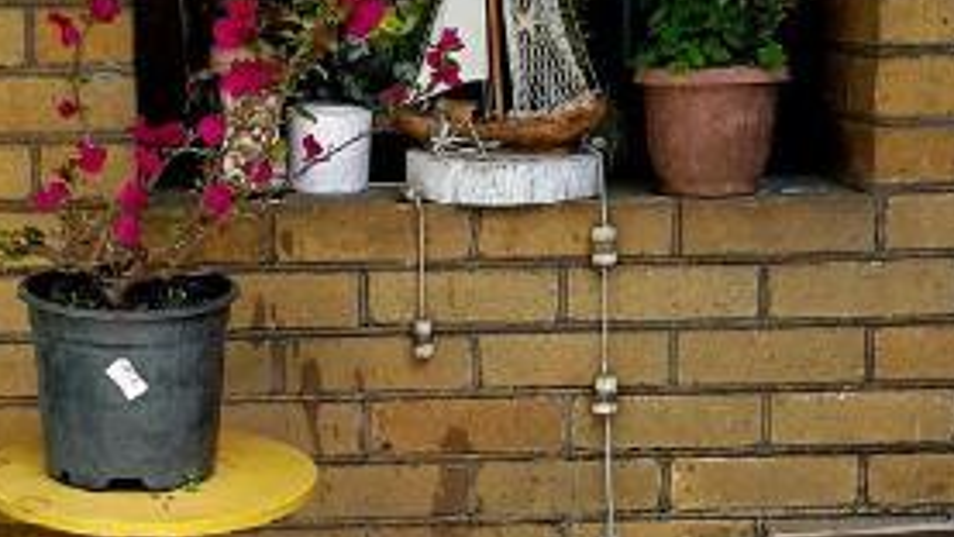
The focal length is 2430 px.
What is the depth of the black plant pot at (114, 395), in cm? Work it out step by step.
Edge pixels: (86, 274), (86, 491)
True size ~ 29.0 cm
Size in pixels = 491 - 274 = 217 px
Depth = focal length * true size / size in pixels = 2430 * 29.0 / 217 = 324.7 cm
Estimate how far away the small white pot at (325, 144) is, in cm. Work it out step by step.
Edge pixels: (328, 102), (328, 198)
True size ~ 14.9 cm
Size in pixels = 198 - 102 = 96 px
Depth = focal length * true size / size in pixels = 2430 * 14.9 / 96 = 377.2 cm
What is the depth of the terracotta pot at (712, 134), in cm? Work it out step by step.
Edge pixels: (639, 81), (784, 81)
True size ~ 22.5 cm
Size in pixels = 784 - 639 = 145 px
Depth = focal length * true size / size in pixels = 2430 * 22.5 / 145 = 377.1 cm
